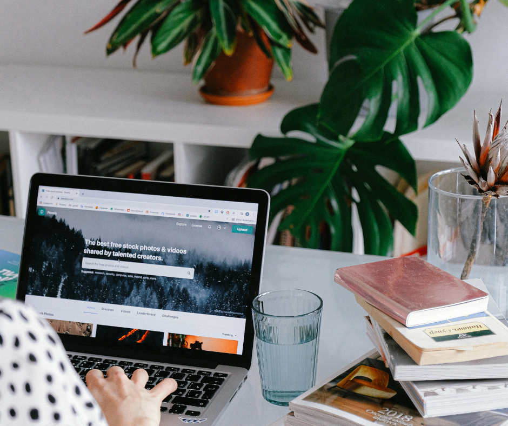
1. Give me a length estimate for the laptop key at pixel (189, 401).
3.7 centimetres
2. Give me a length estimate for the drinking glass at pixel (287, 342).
12.5 centimetres
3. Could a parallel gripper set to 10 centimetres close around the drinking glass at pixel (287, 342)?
yes
